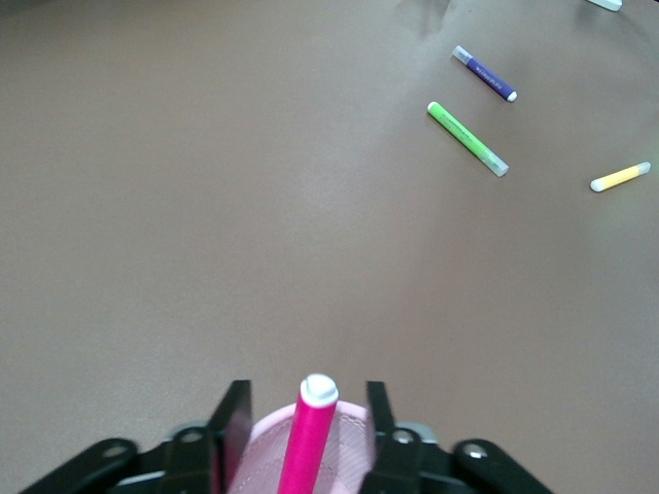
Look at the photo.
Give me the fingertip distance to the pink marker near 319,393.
About 1.0 inches.

